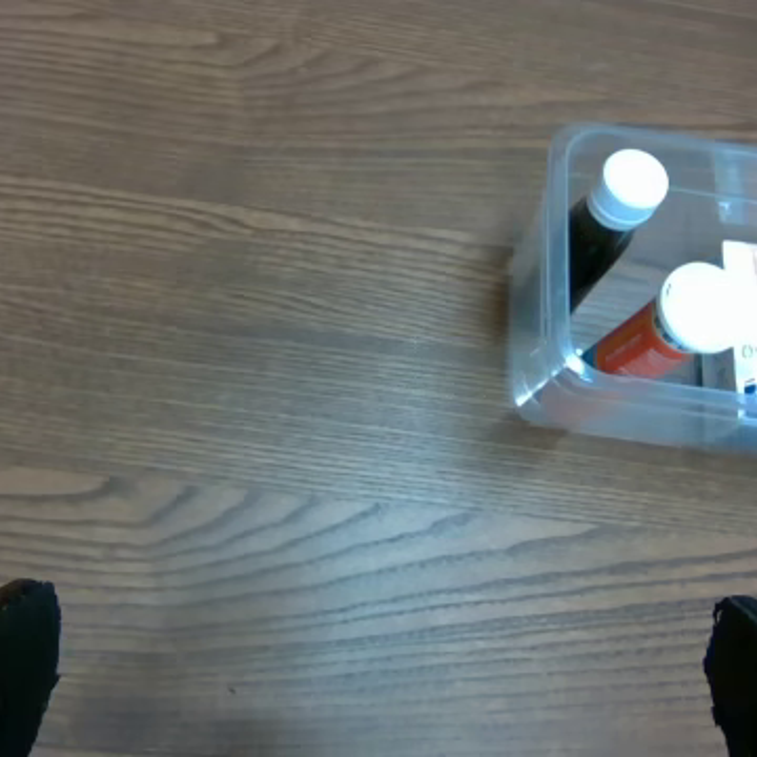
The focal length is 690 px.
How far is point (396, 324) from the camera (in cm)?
38.3
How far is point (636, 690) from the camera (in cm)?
33.9
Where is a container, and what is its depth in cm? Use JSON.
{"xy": [749, 196], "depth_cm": 35.3}
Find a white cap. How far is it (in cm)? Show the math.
Pixel: (627, 192)
Edges: (611, 228), (647, 155)
Size in the image = sqrt((647 - 611)**2 + (228 - 155)**2) = 81 px
Actual size ~ 3.4 cm
Distance from the camera = focal length * actual size / size in the image = 690 * 3.4 / 81 = 29.0 cm
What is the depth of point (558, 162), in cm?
31.1
